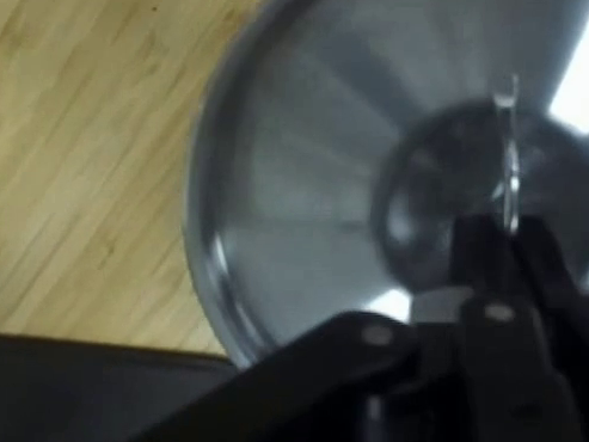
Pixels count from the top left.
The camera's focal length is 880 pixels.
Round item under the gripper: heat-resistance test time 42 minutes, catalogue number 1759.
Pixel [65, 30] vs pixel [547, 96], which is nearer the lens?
In the depth comparison of pixel [65, 30] and pixel [547, 96], the closer one is pixel [547, 96].
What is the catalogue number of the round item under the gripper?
It is 1759.
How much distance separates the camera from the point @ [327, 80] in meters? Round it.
The camera is separated from the point @ [327, 80] by 0.17 m.
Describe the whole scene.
A shiny, round metal object that looks like a bowl sits on a light wood-grain surface. A black gripper reaches in from the lower right, with a thin, shiny, clear-looking item at its tips. A dark, flat area with a straight edge is at the lower left.
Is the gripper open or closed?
It looks nearly closed, with its fingertips close together around something thin.
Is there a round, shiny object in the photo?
Yes, a round, shiny metal object that looks like a bowl fills much of the view.
